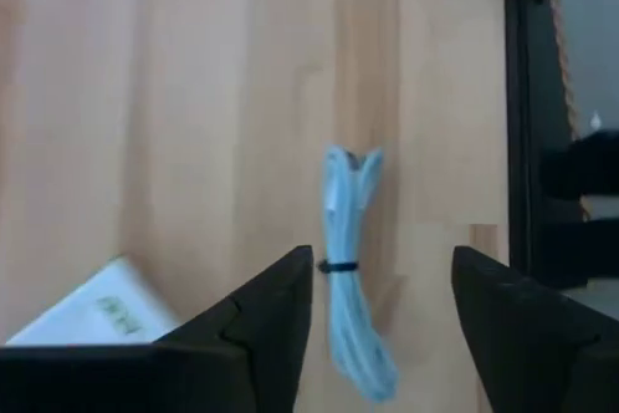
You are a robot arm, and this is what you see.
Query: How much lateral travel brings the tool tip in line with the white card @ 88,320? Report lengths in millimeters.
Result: 107 mm left
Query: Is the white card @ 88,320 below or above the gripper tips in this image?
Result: Below
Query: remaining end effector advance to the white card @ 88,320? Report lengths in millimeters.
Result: Approximately 26 mm
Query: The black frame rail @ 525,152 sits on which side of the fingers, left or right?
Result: Right
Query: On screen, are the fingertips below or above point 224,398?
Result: Above
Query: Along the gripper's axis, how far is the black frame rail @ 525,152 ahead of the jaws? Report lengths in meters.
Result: Approximately 0.116 m
